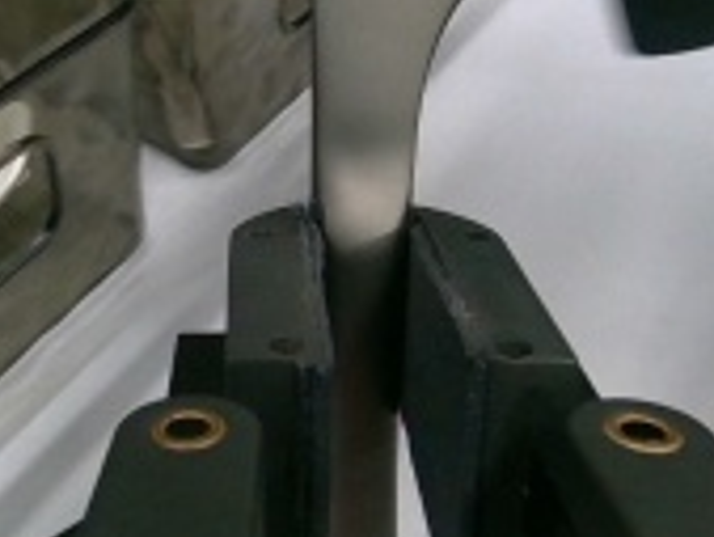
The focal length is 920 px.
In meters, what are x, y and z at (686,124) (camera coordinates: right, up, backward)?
(0.108, 0.048, -0.312)

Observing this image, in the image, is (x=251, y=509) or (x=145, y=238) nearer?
(x=251, y=509)

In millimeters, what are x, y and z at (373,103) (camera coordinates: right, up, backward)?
(2, 18, -103)

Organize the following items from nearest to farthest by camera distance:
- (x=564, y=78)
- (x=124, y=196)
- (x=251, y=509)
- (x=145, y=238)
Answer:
(x=251, y=509) < (x=124, y=196) < (x=145, y=238) < (x=564, y=78)

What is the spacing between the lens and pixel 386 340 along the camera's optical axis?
105mm

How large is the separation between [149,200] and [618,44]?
18.3cm

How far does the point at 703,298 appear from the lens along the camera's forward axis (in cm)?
26.3

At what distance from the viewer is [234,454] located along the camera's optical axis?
64 mm

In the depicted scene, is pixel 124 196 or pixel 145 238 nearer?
pixel 124 196

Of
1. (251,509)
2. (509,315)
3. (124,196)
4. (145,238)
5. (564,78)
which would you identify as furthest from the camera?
(564,78)

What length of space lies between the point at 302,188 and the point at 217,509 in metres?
0.217

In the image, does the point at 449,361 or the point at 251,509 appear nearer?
the point at 251,509

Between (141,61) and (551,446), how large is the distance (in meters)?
0.206

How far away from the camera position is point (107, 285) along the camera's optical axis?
0.239m

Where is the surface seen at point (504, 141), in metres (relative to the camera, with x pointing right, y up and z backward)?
(0.046, 0.041, -0.296)

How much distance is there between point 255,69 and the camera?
0.869 ft

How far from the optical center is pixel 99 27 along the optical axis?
0.188 m

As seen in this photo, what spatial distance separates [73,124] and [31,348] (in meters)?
0.062

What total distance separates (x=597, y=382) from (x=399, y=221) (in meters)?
0.152

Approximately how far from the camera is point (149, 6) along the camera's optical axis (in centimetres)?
23.3

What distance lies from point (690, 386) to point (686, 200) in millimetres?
70

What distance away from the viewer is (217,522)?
0.189 feet

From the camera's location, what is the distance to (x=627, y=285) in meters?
0.263
